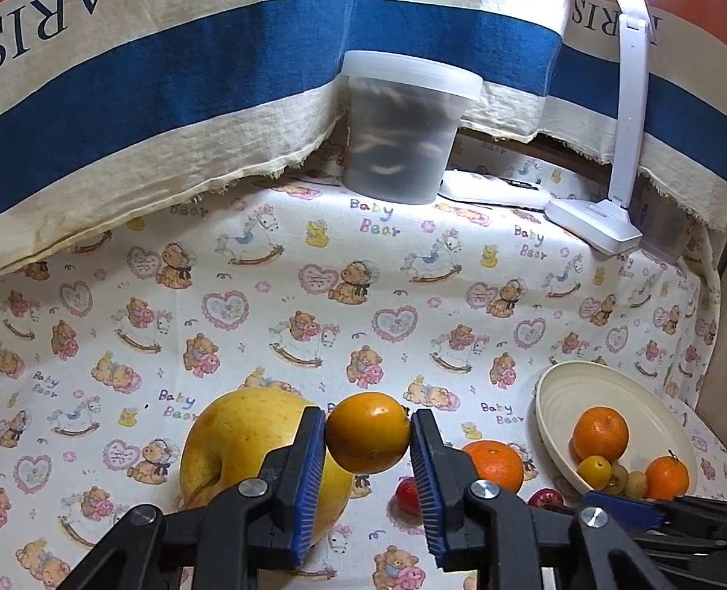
Using depth, how far is the point at x=646, y=481 from the point at x=526, y=215? Roughly is fine. About 256 mm.
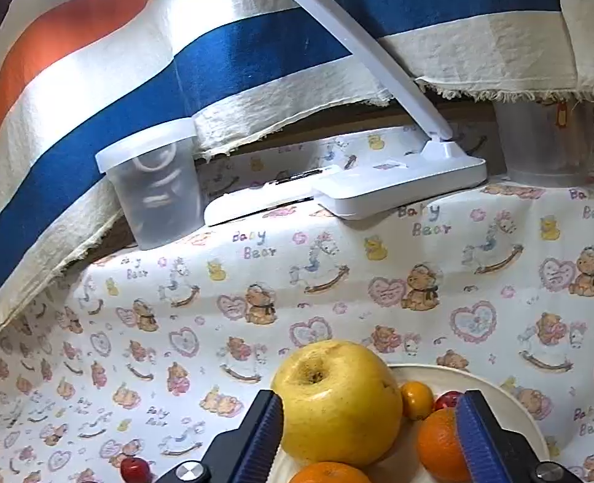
Using depth, how far is the point at x=189, y=173 from the point at x=263, y=121? Roughly is fine. About 86 mm.
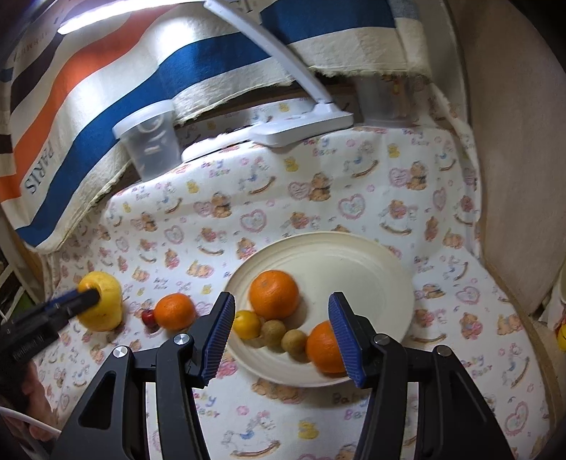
Using depth, how far is the point at x=203, y=325 from the point at x=226, y=371? Roughly is fine. About 127 mm.
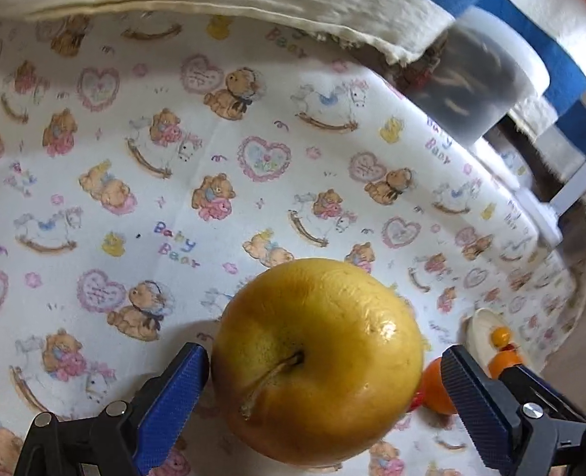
Using depth, how far is the point at x=171, y=242 from the point at x=104, y=370? Roughly is fine. About 93 mm.
